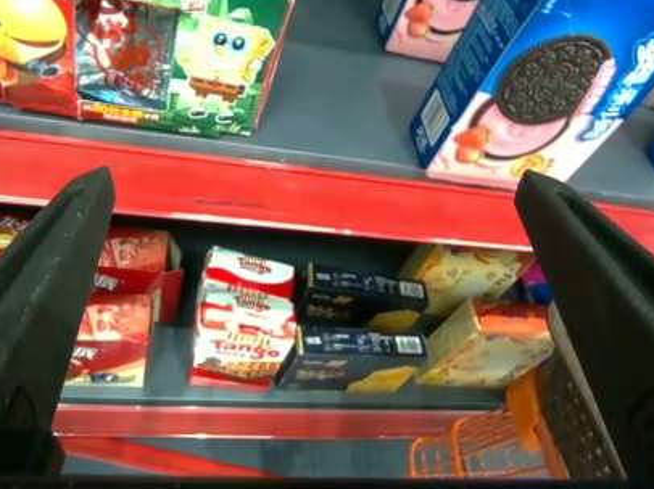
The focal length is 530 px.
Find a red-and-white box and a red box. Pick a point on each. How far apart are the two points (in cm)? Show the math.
Red-and-white box: pixel (245, 325), depth: about 54.9 cm
Red box: pixel (139, 262), depth: about 58.7 cm
Offset in the image plane: about 13.5 cm
Depth offset = 58.7 - 54.9 = 3.8 cm
Distance = sqrt(offset in the image plane^2 + depth offset^2) = sqrt(13.5^2 + 3.8^2) = 14.0 cm
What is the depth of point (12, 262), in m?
0.087
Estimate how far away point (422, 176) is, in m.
0.349
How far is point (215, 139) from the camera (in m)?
0.314
